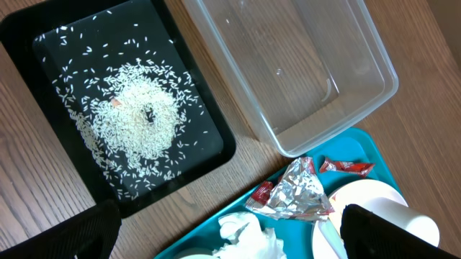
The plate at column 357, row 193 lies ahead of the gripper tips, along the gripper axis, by 8.6 in.
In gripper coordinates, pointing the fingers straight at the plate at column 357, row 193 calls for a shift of 7.9 in right and 7.1 in down.
